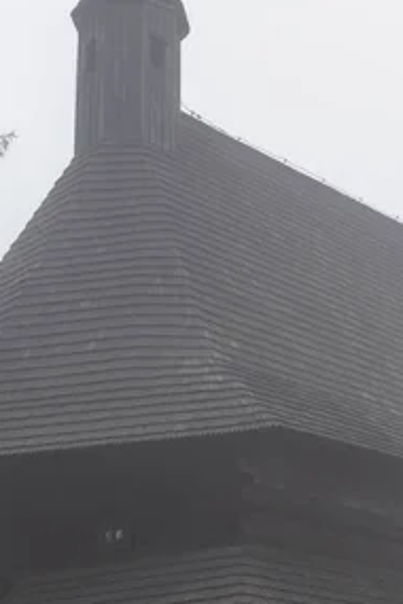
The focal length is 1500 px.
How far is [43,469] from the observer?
2046 centimetres

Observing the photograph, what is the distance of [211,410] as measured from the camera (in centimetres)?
1895

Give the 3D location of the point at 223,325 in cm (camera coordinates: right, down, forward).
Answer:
(31, 33, 2092)

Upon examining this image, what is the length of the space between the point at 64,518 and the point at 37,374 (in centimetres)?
207

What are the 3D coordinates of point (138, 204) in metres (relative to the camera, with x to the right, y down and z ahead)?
(-0.95, -1.48, 22.98)

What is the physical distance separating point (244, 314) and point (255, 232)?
3.11 meters

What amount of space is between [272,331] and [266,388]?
2226mm

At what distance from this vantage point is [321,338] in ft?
74.8

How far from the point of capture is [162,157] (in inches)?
954

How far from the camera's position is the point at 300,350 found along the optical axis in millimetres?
21881

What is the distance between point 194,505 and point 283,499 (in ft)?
3.84

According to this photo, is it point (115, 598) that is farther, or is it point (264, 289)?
point (264, 289)

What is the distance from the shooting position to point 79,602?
19.3 metres

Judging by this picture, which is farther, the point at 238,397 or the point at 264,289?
the point at 264,289

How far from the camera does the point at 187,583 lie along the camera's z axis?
18.3m

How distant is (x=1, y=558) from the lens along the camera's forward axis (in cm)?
2103

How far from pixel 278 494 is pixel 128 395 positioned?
2.40m

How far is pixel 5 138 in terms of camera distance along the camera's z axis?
4040 centimetres

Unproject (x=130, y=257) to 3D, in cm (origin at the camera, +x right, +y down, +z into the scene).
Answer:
(-105, -65, 2214)

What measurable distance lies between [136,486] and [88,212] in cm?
513
